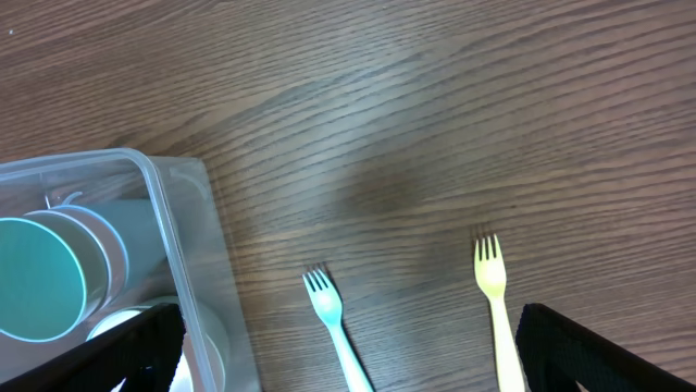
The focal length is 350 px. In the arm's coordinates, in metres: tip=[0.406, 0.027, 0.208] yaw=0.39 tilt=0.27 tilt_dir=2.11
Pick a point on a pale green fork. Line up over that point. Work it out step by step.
Pale green fork: pixel (489, 266)
Spot straight below the gripper: (356, 196)
Offset right in the picture ≈ 0.115 m
Offset up in the picture ≈ -0.057 m
Picture right, in the arm's axes = (cos(yaw), sin(yaw)) = (cos(0.39), sin(0.39)) = (0.925, 0.380)
Picture up, in the arm's axes = (-sin(yaw), cos(yaw)) = (-0.380, 0.925)
Move = offset right × picture right + offset up × picture up = 0.115 × (0.925, 0.380) + (-0.057) × (-0.380, 0.925) = (0.128, -0.009) m
New position = tip + move = (0.406, 0.027) + (0.128, -0.009) = (0.534, 0.018) m
Length of the move = √(0.128² + (-0.009)²) = 0.128 m
Lined up to begin with (within 0.02 m)? 0.128 ≥ 0.02, so no
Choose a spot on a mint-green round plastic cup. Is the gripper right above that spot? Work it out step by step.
Mint-green round plastic cup: pixel (45, 294)
Spot straight below the gripper: (356, 196)
Offset right in the picture ≈ -0.187 m
Offset up in the picture ≈ -0.044 m
Picture right, in the arm's axes = (cos(yaw), sin(yaw)) = (cos(0.39), sin(0.39)) = (0.925, 0.380)
Picture up, in the arm's axes = (-sin(yaw), cos(yaw)) = (-0.380, 0.925)
Move = offset right × picture right + offset up × picture up = -0.187 × (0.925, 0.380) + (-0.044) × (-0.380, 0.925) = (-0.156, -0.112) m
New position = tip + move = (0.406, 0.027) + (-0.156, -0.112) = (0.250, -0.085) m
Length of the move = √((-0.156)² + (-0.112)²) = 0.192 m
Lined up (within 0.02 m)? 0.192 ≥ 0.02, so no
